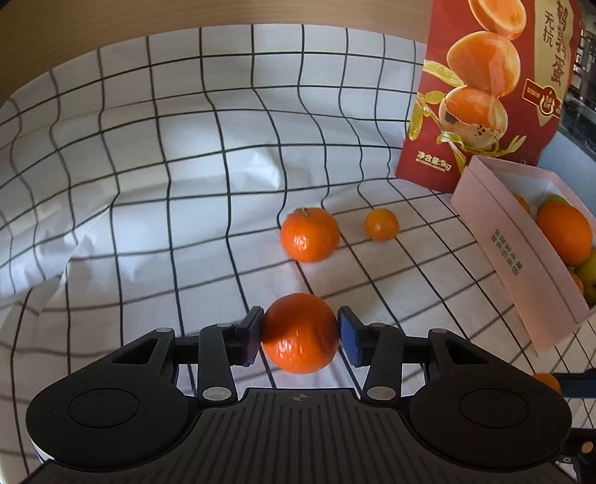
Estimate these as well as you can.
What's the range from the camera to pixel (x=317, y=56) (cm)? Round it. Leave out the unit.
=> 23
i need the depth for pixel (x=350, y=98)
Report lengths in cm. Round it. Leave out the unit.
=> 27
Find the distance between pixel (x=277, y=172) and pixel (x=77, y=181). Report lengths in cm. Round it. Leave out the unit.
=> 17
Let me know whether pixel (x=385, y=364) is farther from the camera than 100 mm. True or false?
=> false
